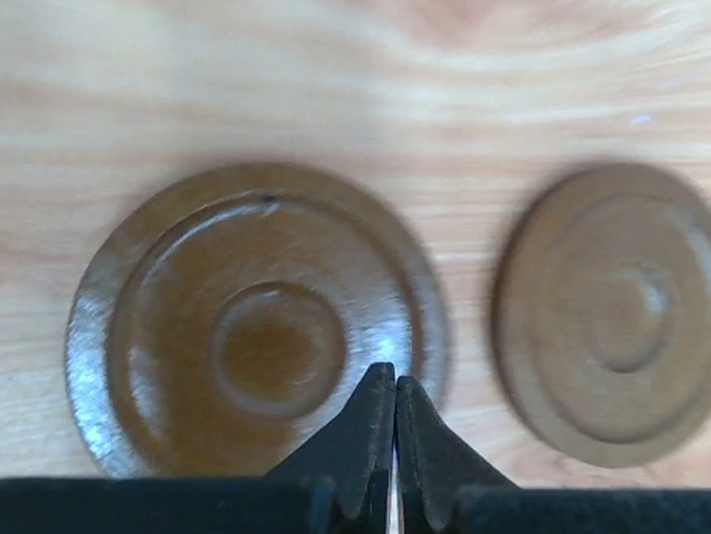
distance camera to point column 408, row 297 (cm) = 18.5
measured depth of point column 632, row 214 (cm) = 21.1
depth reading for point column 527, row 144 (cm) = 20.9
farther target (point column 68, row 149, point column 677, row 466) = point column 677, row 466
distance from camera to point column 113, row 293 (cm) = 16.1
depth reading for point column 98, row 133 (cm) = 17.0
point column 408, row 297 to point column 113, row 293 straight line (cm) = 8.2
